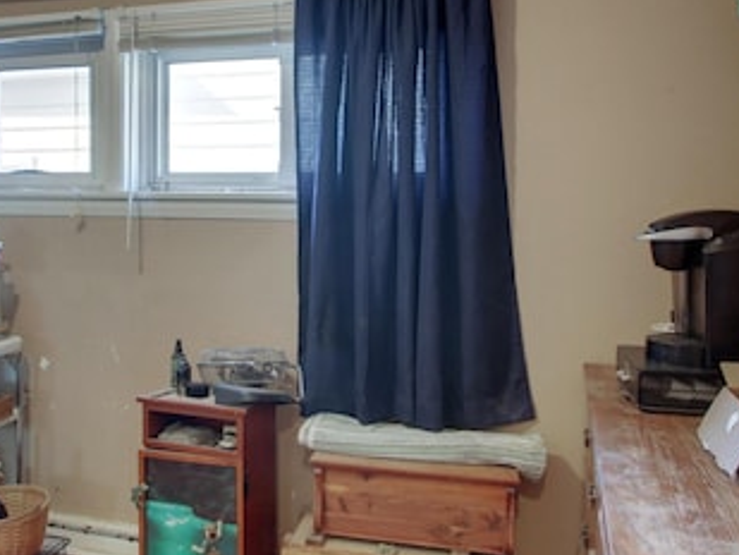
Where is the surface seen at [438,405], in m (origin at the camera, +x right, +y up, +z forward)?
(0.19, -0.36, 2.33)

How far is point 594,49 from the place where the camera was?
2287mm

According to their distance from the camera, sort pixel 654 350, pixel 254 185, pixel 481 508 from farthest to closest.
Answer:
pixel 254 185 → pixel 481 508 → pixel 654 350

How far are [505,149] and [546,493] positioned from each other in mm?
1029

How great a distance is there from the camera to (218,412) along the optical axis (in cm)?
234

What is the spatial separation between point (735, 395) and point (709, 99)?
3.39ft

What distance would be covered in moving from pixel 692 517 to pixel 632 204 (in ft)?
4.12

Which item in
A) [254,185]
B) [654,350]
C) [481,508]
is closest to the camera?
[654,350]

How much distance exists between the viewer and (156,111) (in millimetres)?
2689

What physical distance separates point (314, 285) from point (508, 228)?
600mm

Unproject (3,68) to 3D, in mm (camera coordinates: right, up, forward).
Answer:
(-1361, 778, 2813)

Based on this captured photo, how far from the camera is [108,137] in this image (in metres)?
2.71

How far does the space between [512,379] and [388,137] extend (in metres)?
0.80

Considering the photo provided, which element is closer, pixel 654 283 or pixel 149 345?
pixel 654 283

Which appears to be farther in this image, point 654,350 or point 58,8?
point 58,8

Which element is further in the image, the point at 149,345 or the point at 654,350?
the point at 149,345

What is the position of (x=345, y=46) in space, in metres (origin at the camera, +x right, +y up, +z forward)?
(-0.07, 0.70, 2.35)

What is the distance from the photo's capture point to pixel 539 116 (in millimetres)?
2338

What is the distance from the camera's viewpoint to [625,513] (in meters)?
1.23

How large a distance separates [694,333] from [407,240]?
801 mm

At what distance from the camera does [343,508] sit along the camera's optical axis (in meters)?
2.28

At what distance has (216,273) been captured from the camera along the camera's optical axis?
2.64 m

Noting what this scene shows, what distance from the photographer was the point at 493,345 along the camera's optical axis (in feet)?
7.77
